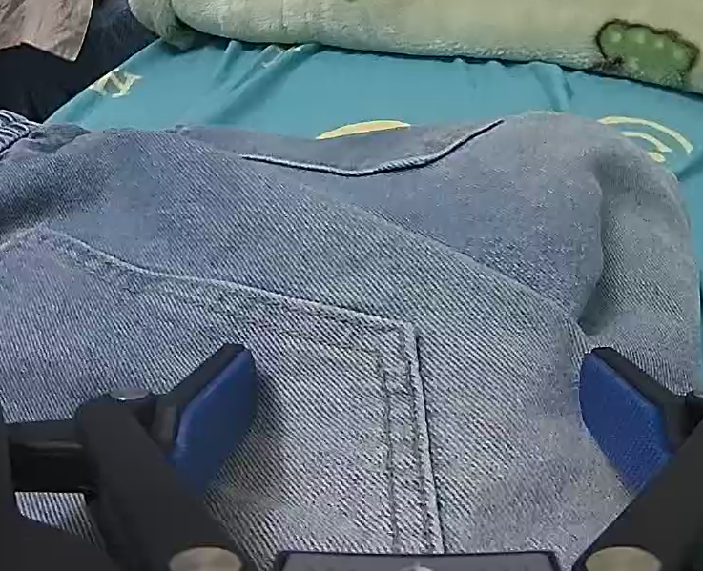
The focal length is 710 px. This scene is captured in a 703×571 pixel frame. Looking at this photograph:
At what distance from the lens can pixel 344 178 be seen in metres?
0.184

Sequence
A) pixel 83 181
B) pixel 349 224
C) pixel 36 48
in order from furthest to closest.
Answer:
pixel 36 48 → pixel 83 181 → pixel 349 224

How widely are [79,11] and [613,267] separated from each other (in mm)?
783

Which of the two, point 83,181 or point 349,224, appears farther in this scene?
point 83,181

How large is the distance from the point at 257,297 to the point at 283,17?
17.98 inches

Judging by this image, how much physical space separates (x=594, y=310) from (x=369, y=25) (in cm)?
40.3

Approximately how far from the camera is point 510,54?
1.525ft

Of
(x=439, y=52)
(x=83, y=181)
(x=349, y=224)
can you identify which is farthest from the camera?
(x=439, y=52)

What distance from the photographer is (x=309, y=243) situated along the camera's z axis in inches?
6.22

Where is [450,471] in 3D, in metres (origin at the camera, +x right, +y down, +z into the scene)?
(0.017, 0.032, 0.120)

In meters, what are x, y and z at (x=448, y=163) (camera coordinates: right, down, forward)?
(0.026, -0.033, 0.189)

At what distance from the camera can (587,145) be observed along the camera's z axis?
19.9 cm

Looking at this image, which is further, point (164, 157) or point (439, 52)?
point (439, 52)

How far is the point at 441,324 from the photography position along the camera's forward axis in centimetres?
13.9

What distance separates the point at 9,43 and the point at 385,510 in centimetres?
87.5

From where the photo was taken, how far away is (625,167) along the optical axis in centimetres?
20.0

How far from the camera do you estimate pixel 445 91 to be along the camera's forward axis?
17.89 inches

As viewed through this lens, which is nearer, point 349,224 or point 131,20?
point 349,224

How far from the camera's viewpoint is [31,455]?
0.290 ft

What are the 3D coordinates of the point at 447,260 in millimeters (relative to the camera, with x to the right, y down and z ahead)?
(20, -5, 150)

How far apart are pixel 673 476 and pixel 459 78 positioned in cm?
42.8

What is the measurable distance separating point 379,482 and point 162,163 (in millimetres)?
107

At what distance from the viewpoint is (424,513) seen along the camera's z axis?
0.379 ft
